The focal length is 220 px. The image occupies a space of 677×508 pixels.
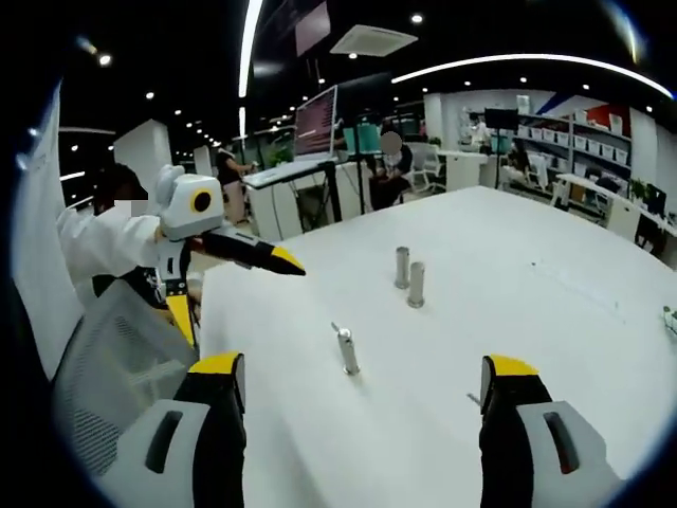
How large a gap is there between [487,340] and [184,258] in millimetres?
363

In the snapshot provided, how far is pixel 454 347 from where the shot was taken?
0.233m

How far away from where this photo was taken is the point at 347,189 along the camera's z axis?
6.972 feet

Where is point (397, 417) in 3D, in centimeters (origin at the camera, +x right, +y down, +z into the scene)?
(4.2, 15.2, 17.1)

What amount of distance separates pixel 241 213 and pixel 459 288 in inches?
152.81

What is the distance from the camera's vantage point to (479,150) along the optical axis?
3.293m

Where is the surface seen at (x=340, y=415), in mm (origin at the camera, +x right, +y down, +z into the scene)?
(-13, 154, 180)

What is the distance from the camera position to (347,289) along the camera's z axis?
0.364m

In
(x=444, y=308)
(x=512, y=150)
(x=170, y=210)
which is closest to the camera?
(x=170, y=210)

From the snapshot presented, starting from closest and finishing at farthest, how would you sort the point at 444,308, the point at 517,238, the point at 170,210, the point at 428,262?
the point at 170,210 → the point at 444,308 → the point at 428,262 → the point at 517,238

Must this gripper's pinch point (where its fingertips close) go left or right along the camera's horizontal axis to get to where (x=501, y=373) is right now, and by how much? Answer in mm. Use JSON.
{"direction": "right", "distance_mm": 86}

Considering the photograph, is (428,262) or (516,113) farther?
(516,113)

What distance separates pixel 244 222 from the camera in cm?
349.9

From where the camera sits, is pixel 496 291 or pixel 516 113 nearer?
pixel 496 291

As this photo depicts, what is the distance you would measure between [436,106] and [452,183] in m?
3.154

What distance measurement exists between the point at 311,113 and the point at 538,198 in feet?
13.982

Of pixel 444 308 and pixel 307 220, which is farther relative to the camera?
pixel 307 220

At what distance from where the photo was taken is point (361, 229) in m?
0.585

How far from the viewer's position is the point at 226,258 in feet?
0.828

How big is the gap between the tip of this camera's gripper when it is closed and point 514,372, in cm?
9.8

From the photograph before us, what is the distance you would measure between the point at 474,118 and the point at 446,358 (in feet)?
19.282

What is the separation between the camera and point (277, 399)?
198mm

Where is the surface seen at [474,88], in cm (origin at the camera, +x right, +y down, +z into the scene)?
(296.0, -415.4, 365.9)

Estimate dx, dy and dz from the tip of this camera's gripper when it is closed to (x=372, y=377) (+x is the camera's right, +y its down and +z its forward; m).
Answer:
(0.017, 0.067, 0.092)

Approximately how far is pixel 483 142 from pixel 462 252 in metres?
4.210

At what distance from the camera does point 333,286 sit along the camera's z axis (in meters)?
0.375

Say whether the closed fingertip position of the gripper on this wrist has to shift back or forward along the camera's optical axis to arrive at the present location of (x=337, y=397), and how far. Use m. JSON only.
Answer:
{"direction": "forward", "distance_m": 0.074}
